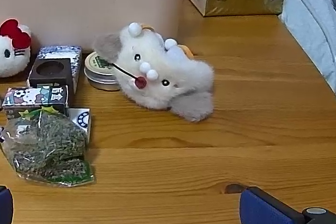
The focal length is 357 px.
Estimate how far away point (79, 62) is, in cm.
35.8
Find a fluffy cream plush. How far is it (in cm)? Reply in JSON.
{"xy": [161, 73], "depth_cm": 29.5}
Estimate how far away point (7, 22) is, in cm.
33.5
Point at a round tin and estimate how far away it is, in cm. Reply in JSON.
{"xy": [101, 70], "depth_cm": 33.4}
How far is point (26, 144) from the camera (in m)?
0.246
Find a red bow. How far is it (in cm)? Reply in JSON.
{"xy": [18, 38], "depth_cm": 33.2}
